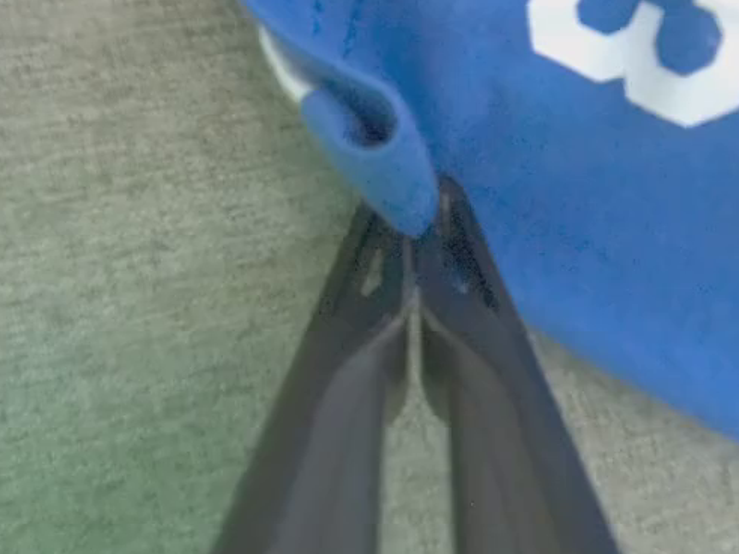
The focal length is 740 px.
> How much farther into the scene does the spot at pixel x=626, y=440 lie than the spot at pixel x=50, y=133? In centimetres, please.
2.2 centimeters
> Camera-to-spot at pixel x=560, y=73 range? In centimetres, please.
8.4 centimeters
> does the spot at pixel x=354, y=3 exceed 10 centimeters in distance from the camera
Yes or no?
No
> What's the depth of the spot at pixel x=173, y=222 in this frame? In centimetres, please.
9.1 centimeters
